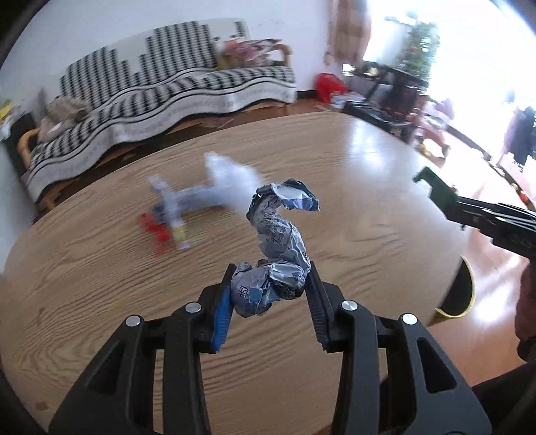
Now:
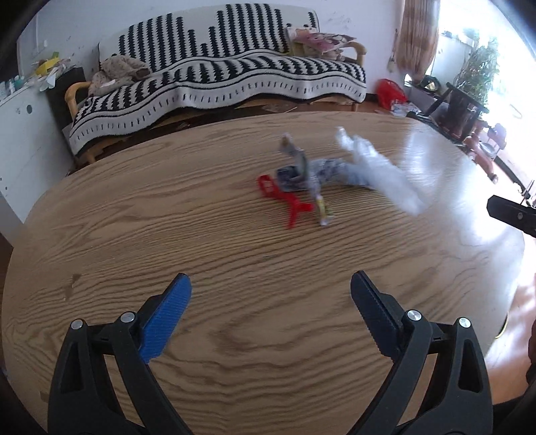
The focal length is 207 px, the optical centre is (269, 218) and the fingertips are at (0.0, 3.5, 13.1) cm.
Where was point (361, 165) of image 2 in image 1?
[217, 187]
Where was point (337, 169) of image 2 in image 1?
[196, 196]
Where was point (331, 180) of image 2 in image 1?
[193, 206]
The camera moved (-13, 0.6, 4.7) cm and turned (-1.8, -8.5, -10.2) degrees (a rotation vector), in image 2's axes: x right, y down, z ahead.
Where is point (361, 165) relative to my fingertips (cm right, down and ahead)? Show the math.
In image 1: (217, 187)
Lens distortion: too large to triangulate
Depth by eye ≈ 22.0 cm
Right of the camera ≈ 10.8 cm
Down from the camera ≈ -6.2 cm
Offset = (right, down, depth) − fingertips = (10.8, -6.2, 22.0) − (0.0, 3.5, 13.1) = (10.8, -9.7, 8.9) cm
Between the fingers? no
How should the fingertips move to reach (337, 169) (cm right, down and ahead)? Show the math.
In image 1: (196, 196)
Lens distortion: too large to triangulate
Depth by eye ≈ 22.8 cm
Right of the camera ≈ 7.9 cm
Down from the camera ≈ -5.6 cm
Offset = (right, down, depth) − fingertips = (7.9, -5.6, 22.8) − (0.0, 3.5, 13.1) = (7.9, -9.1, 9.7) cm
Between the fingers? no
